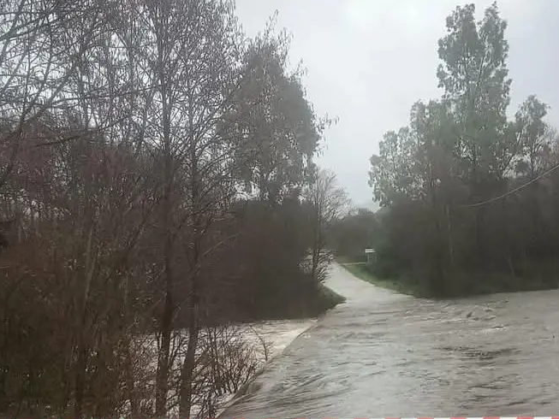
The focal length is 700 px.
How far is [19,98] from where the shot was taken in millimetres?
8645

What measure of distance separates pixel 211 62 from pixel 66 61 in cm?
466

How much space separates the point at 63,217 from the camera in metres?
9.23

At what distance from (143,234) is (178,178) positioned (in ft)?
8.07

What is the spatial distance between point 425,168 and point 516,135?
21.4 ft

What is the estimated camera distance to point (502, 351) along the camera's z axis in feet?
65.9

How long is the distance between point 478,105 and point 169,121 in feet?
122

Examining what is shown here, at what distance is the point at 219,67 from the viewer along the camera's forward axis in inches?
530

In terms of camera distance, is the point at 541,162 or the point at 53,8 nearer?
the point at 53,8

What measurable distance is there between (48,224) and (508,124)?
41.2 m

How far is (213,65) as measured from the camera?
13.4 meters

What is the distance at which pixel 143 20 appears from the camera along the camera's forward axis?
12.4m

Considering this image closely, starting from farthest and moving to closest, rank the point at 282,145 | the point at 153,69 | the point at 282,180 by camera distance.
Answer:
the point at 282,180
the point at 282,145
the point at 153,69

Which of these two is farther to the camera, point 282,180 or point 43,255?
point 282,180

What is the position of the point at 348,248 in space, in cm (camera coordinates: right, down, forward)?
(669, 374, 6735)

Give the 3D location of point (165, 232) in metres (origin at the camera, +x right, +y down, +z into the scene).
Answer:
(-2.12, 0.42, 13.46)

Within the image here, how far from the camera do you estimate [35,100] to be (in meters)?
8.66

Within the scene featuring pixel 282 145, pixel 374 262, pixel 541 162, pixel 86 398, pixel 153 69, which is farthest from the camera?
pixel 374 262

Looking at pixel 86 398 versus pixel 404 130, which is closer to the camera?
pixel 86 398

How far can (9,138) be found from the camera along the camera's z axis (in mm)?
8483

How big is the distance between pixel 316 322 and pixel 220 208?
22975mm

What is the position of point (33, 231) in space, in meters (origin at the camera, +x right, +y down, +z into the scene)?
(-3.04, 0.26, 9.09)

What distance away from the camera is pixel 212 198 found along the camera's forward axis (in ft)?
49.4
